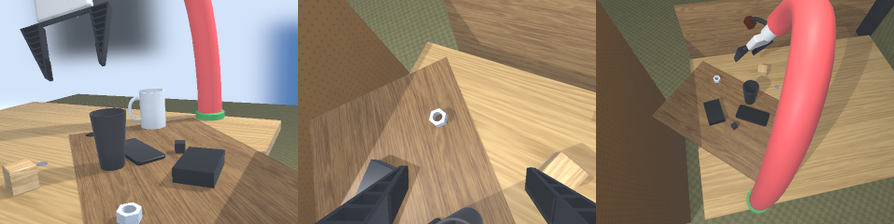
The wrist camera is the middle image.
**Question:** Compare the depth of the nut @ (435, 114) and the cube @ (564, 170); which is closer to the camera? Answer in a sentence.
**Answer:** It's the cube.

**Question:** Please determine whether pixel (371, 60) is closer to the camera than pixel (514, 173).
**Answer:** no

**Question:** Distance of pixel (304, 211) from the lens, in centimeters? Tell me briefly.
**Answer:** Maybe 60.9 cm.

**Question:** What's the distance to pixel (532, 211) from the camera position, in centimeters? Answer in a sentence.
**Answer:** I'd say 27.6 cm.

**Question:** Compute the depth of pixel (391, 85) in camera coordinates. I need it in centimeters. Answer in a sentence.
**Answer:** It's about 42.8 cm away.

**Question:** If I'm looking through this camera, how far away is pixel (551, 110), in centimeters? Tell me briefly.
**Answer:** 31.7 cm.

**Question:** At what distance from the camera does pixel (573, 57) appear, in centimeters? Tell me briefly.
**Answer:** Around 40.8 cm.

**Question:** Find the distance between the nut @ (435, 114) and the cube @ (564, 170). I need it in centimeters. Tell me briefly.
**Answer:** Just about 24.5 cm.

